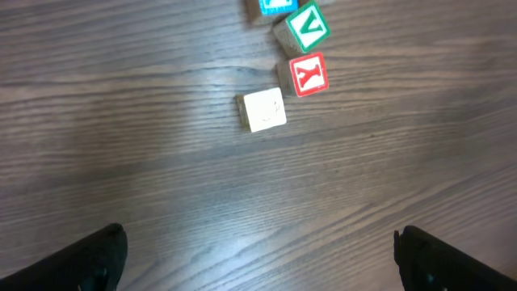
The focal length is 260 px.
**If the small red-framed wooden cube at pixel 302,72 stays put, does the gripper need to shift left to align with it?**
no

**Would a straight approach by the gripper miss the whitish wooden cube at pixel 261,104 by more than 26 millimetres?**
no

